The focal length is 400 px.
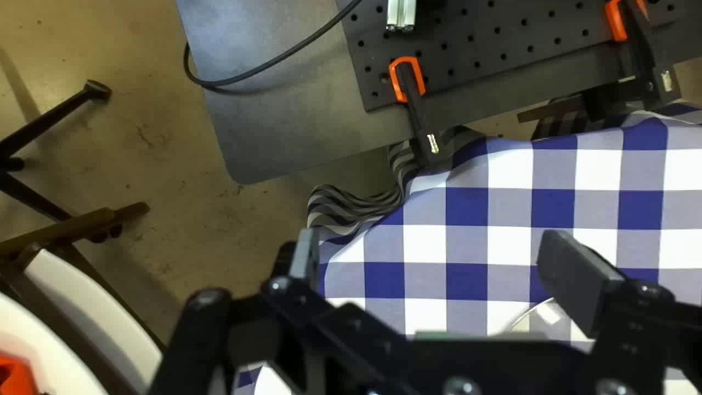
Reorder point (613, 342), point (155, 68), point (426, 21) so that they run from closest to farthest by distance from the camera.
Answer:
point (613, 342)
point (426, 21)
point (155, 68)

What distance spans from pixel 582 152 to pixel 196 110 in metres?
1.147

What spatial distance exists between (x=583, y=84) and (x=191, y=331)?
1.489ft

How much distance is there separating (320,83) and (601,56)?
11.47 inches

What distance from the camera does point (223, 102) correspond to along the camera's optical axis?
1.467 ft

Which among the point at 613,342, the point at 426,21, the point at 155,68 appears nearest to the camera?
the point at 613,342

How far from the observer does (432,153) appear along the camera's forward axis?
1.386ft

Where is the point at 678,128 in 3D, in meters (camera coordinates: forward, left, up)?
(0.410, -0.332, 0.072)

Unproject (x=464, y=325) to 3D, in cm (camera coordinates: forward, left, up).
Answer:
(44.6, -12.5, -14.1)

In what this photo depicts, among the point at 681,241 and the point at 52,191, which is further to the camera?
the point at 52,191

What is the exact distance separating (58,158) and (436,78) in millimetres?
1383

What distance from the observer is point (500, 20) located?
405 millimetres

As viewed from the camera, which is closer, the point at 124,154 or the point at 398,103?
the point at 398,103

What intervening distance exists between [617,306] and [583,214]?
0.364 metres

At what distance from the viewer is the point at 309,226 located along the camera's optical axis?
2.059 ft

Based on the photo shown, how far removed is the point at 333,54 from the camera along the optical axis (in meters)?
0.430

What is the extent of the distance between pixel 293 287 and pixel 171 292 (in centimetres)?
139.8

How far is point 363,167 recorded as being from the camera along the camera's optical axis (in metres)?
1.255

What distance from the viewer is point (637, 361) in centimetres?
8.1

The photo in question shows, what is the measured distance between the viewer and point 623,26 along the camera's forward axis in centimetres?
39.8

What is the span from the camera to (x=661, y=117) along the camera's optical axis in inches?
16.74

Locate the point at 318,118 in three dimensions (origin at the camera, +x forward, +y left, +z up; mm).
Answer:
(443, 37, 88)
